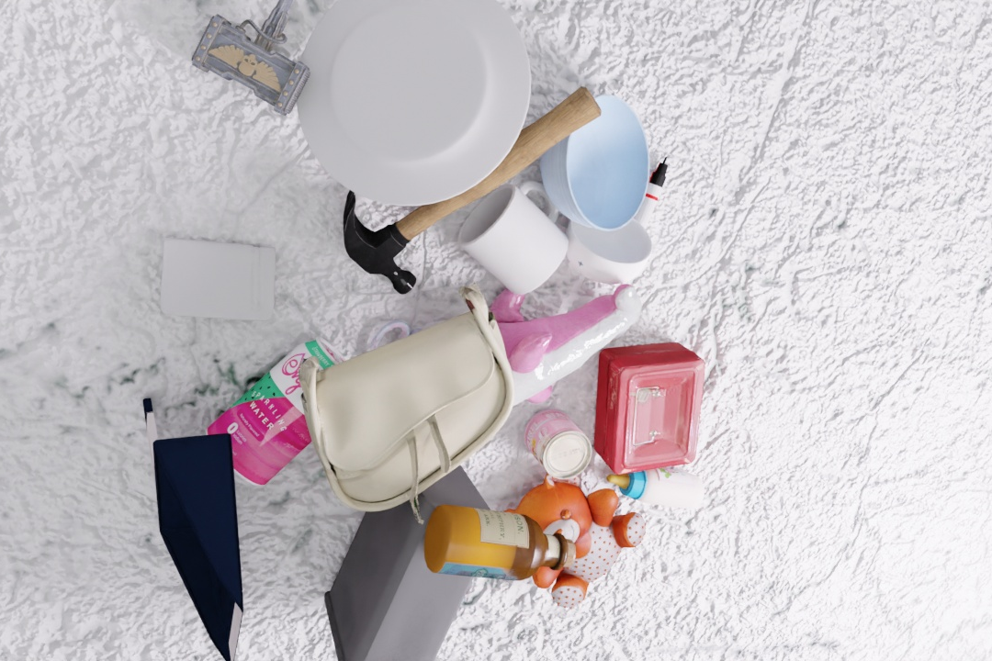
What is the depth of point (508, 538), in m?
0.84
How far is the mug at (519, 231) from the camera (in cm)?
96.3
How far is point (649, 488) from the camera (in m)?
1.13
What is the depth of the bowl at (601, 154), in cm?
96.0
